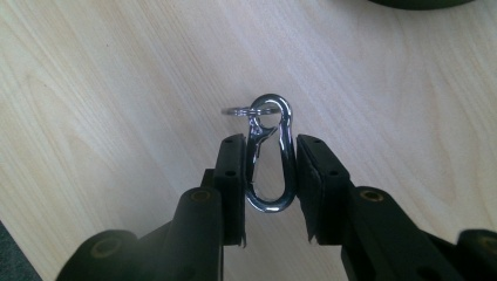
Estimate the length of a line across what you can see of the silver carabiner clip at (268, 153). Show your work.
Physical size ≈ 4.8 cm
Edge pixels: (254, 102), (284, 208)
Size in the image = sqrt((284 - 254)^2 + (208 - 102)^2) = 110 px
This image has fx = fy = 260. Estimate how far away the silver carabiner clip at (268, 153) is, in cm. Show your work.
Depth = focal length * physical size / size in the image = 260 * 4.8 / 110 = 11.3 cm
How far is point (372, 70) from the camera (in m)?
0.14
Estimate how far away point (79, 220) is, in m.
0.16
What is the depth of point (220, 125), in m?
0.14
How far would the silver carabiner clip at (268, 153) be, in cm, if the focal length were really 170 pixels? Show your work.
Depth = focal length * physical size / size in the image = 170 * 4.8 / 110 = 7.4 cm
